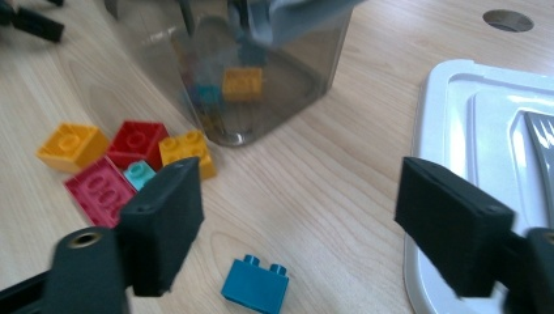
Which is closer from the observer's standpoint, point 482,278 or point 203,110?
point 482,278

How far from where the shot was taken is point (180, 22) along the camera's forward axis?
0.390 ft

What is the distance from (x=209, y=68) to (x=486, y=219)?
0.437ft

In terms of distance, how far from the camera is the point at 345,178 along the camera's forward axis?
0.201 meters

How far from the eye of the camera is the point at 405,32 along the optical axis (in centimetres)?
31.0

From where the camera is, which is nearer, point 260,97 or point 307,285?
point 307,285

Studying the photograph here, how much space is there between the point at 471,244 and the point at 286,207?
131 mm

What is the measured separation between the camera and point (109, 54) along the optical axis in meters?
0.304

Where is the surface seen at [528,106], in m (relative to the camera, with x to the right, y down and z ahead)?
(0.203, -0.040, 0.227)

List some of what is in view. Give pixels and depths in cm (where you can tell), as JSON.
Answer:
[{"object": "dark blue brick", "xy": [256, 287], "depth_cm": 14.9}, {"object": "clear tub", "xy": [281, 84]}, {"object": "white lid", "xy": [457, 111], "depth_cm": 22.8}]

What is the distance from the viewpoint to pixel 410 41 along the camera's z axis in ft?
0.979

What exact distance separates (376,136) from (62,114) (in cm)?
27.3

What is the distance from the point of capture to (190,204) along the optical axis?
8.5 centimetres

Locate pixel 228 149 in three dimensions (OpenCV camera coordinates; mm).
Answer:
(-37, -5, 220)

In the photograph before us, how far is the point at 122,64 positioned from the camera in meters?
0.291

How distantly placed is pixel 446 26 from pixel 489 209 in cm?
32.6

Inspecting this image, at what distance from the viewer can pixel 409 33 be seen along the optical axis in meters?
0.308

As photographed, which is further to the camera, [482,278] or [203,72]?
[203,72]
